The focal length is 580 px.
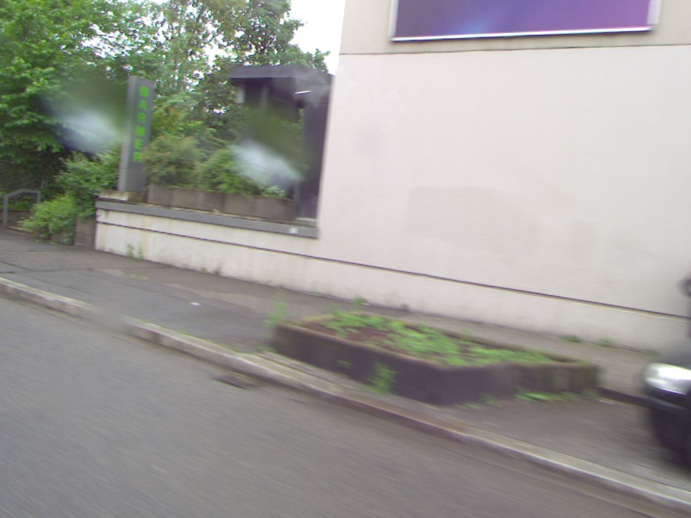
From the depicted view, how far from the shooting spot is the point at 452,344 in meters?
6.39

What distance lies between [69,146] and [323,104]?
11.5 meters

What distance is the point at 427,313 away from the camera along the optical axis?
929cm

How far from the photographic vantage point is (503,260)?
8610mm

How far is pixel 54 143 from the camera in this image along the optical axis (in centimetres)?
1696

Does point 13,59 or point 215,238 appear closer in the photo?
point 215,238

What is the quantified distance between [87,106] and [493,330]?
14537 mm

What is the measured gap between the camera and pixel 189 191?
12.3 meters

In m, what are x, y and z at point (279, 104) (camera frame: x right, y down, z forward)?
(-1.52, -3.53, 13.91)

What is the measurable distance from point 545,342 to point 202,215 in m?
7.13

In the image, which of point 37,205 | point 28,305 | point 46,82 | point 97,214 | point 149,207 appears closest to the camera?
point 28,305

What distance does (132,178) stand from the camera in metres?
13.6

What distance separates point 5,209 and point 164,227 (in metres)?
6.44

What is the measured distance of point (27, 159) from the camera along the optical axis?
57.9 ft

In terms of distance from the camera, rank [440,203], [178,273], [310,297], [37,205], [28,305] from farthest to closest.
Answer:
[37,205]
[178,273]
[310,297]
[440,203]
[28,305]

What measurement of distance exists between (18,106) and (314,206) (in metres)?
10.7

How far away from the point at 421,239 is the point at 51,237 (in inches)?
388

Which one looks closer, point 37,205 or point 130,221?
point 130,221

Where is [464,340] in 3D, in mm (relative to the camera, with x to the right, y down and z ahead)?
(1391, 911, 6701)

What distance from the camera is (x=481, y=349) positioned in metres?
6.42

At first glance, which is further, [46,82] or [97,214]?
[46,82]

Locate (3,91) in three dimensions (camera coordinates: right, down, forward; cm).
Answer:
(-923, -441, 1670)

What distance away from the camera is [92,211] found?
13865 mm
